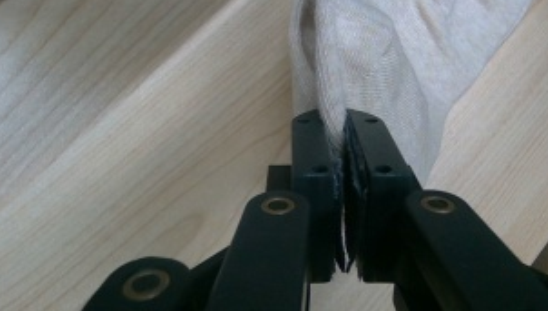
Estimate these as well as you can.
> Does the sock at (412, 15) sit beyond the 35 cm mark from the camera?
no
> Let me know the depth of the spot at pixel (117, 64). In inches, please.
Close to 5.5 in.
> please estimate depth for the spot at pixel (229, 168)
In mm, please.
It's 147 mm away.
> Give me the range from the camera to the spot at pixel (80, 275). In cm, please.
It's 13.7 cm away.
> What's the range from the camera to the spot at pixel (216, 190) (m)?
About 0.146 m from the camera.
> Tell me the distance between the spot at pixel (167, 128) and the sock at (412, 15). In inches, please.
Roughly 4.3 in in a straight line.
